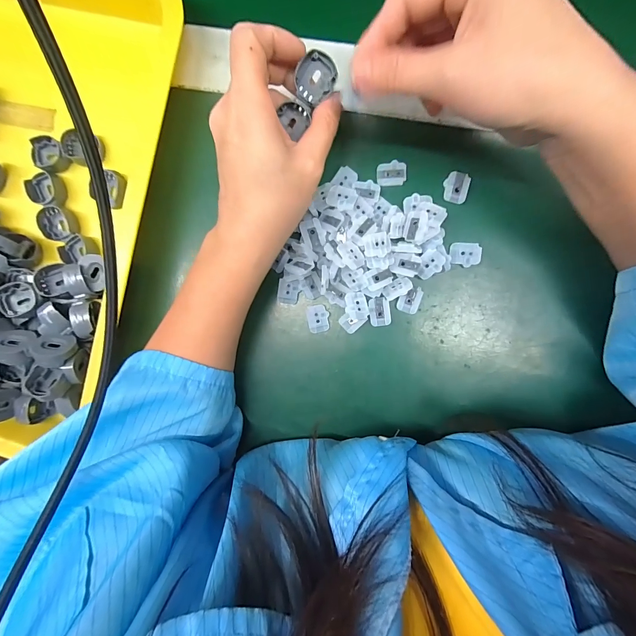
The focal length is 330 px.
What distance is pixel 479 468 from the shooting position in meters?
0.189

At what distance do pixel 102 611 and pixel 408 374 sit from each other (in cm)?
21.1

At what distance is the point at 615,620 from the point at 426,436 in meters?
0.131

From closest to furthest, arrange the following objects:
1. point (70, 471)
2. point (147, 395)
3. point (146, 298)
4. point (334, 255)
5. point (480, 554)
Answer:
point (480, 554), point (70, 471), point (147, 395), point (334, 255), point (146, 298)

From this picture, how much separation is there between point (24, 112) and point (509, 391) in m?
0.451

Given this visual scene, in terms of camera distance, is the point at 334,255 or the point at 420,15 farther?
the point at 334,255

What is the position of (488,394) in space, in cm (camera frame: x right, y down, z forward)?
(12.9, 5.8, 24.7)

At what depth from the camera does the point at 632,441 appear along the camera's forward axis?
0.636 ft

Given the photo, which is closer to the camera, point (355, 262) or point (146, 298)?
point (355, 262)

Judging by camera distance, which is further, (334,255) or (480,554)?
(334,255)

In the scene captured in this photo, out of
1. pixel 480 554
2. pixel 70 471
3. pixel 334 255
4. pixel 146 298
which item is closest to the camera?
pixel 480 554

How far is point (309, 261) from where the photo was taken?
243 millimetres

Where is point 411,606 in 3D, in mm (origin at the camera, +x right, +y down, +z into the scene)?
(44, 138, 155)

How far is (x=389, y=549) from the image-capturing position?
0.491ft

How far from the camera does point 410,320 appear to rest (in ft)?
0.810

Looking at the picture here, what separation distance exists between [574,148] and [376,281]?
0.421 feet

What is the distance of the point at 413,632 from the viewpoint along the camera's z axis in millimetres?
148

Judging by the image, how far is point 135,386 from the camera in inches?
8.04

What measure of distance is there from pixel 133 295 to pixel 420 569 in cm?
27.8

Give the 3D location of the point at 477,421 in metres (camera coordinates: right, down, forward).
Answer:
(0.122, 0.079, 0.249)

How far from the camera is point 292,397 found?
260 mm

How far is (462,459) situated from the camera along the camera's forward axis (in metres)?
0.197

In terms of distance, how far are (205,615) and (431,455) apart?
0.466 feet
